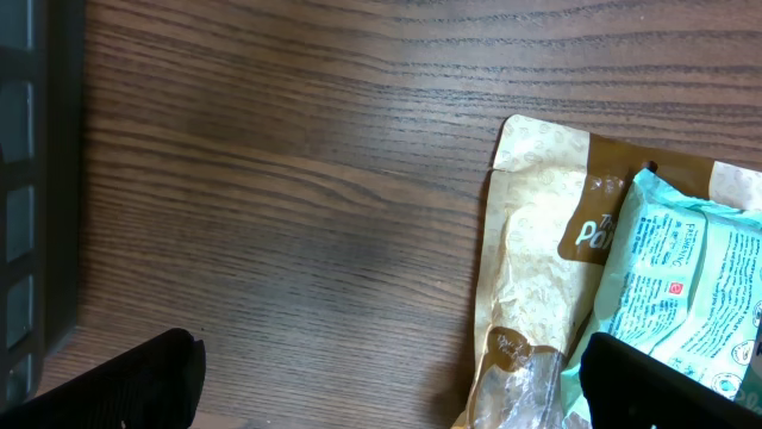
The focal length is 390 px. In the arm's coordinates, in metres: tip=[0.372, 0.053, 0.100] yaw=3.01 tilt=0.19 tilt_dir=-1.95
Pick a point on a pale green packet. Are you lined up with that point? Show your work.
Pale green packet: at (679, 297)
Going straight down, the gripper lands at: (370, 225)
Offset right in the picture ≈ 0.139 m
Offset up in the picture ≈ -0.023 m
Picture right, in the arm's axes = (cos(yaw), sin(yaw)) = (cos(3.01), sin(3.01)) = (-0.991, 0.131)
Picture up, in the arm's axes = (-sin(yaw), cos(yaw)) = (-0.131, -0.991)
Move = offset right × picture right + offset up × picture up = 0.139 × (-0.991, 0.131) + (-0.023) × (-0.131, -0.991) = (-0.135, 0.041) m
New position = tip + move = (0.372, 0.053) + (-0.135, 0.041) = (0.237, 0.094) m
Length of the move = √((-0.135)² + 0.041²) = 0.141 m
Lined up (within 0.02 m)? 0.141 ≥ 0.02, so no
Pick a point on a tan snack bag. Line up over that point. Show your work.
Tan snack bag: at (564, 172)
Going straight down, the gripper lands at: (370, 225)
Offset right in the picture ≈ 0.094 m
Offset up in the picture ≈ 0.030 m
Picture right, in the arm's axes = (cos(yaw), sin(yaw)) = (cos(3.01), sin(3.01)) = (-0.991, 0.131)
Picture up, in the arm's axes = (-sin(yaw), cos(yaw)) = (-0.131, -0.991)
Move = offset right × picture right + offset up × picture up = 0.094 × (-0.991, 0.131) + 0.030 × (-0.131, -0.991) = (-0.097, -0.017) m
New position = tip + move = (0.372, 0.053) + (-0.097, -0.017) = (0.275, 0.036) m
Length of the move = √((-0.097)² + (-0.017)²) = 0.098 m
Lined up to begin with (within 0.02 m)? 0.098 ≥ 0.02, so no
